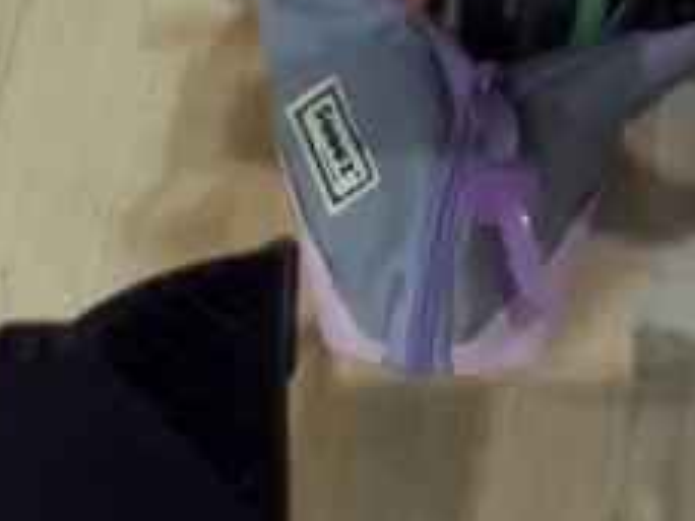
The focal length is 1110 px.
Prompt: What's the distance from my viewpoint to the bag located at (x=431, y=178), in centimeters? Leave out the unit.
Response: 30

